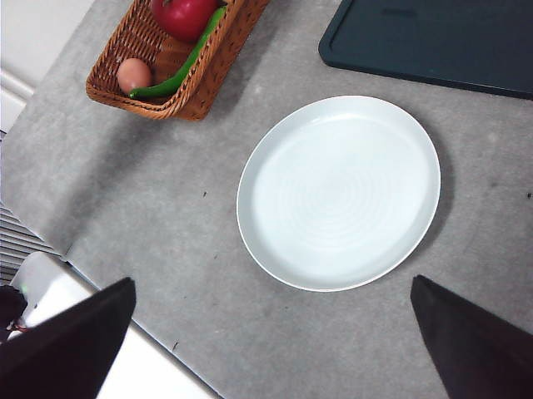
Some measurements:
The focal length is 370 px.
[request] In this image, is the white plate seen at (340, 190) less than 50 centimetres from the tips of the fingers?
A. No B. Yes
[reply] B.
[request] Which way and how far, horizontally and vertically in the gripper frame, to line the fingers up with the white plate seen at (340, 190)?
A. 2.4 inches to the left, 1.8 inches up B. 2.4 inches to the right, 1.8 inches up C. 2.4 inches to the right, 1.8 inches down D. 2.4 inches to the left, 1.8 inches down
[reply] C.
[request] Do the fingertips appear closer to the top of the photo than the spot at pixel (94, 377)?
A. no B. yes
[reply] B.
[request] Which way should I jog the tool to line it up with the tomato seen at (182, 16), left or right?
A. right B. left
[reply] B.
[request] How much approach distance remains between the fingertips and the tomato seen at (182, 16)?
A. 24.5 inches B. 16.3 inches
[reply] B.
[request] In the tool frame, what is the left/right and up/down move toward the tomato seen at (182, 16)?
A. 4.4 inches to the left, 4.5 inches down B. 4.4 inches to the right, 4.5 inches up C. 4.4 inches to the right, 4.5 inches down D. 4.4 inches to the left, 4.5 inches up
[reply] D.
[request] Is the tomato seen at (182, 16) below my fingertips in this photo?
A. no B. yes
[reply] A.
